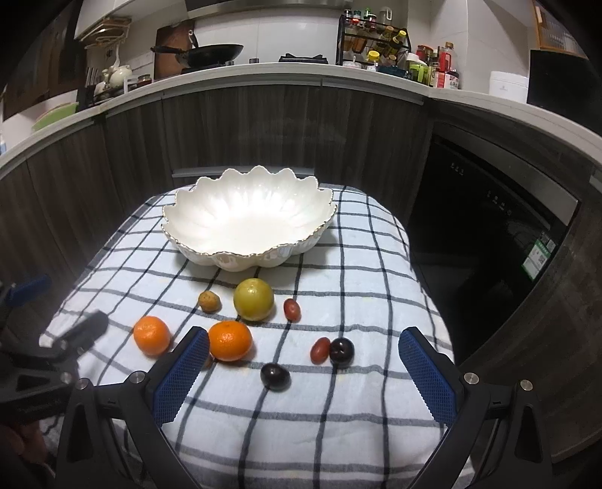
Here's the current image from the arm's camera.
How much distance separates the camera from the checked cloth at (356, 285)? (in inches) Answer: Approx. 12.2 in.
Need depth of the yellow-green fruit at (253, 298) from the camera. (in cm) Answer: Approx. 24.2 cm.
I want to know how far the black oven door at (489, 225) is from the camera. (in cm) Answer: Approx. 40.4 cm.
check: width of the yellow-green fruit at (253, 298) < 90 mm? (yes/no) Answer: Yes.
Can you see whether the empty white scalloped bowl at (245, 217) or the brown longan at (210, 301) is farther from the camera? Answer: The empty white scalloped bowl.
